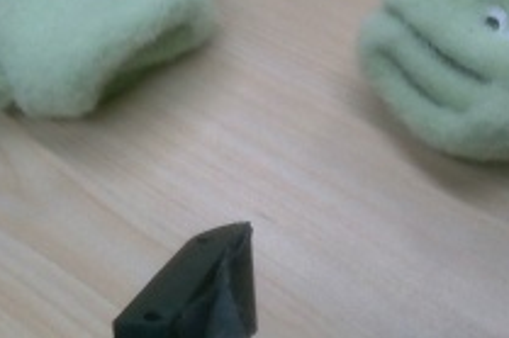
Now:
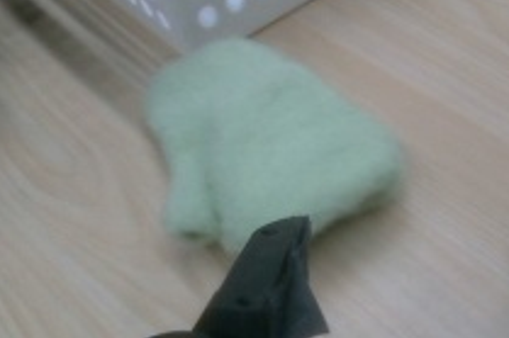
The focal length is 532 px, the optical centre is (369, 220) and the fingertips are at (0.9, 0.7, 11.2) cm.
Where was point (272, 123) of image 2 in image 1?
out of view
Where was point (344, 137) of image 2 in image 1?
out of view
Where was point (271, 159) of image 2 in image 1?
[55, 1]
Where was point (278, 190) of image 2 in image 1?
[63, 29]
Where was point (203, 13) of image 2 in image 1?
out of view
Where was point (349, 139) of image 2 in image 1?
out of view
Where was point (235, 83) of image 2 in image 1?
out of view
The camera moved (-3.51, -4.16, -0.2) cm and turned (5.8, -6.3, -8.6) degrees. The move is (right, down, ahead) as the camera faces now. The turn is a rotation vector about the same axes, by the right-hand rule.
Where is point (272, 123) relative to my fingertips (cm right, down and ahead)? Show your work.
In image 1: out of view, so can't triangulate
Estimated depth ≈ 19.2 cm
Right of the camera = (x - centre x) · depth / focal length = (272 - 369) · 19.2 / 532 = -3.5 cm
Down from the camera = (y - centre y) · depth / focal length = (123 - 220) · 19.2 / 532 = -3.5 cm
From the fingertips = (right, down, depth) - fingertips = (-3.5, -3.5, 19.2) - (0.9, 0.7, 11.2) = (-4.4, -4.2, 8.0) cm
Between the fingers? no
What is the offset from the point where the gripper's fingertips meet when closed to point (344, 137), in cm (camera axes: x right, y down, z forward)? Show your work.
In image 1: out of view, so can't triangulate
Estimated depth ≈ 18.7 cm
Right of the camera = (x - centre x) · depth / focal length = (344 - 369) · 18.7 / 532 = -0.9 cm
Down from the camera = (y - centre y) · depth / focal length = (137 - 220) · 18.7 / 532 = -2.9 cm
From the fingertips = (right, down, depth) - fingertips = (-0.9, -2.9, 18.7) - (0.9, 0.7, 11.2) = (-1.8, -3.6, 7.5) cm
Between the fingers? no
